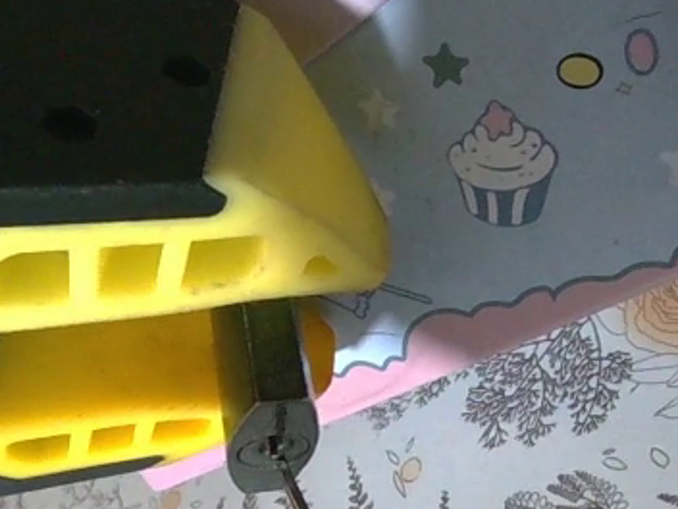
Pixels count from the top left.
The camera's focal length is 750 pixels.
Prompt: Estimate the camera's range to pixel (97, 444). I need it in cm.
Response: 13

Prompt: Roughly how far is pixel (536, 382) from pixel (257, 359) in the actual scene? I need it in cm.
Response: 11

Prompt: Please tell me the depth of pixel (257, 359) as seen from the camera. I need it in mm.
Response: 103

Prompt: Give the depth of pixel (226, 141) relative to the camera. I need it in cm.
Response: 9

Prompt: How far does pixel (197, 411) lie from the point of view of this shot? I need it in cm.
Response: 12

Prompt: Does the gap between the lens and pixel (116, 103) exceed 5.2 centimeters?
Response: Yes

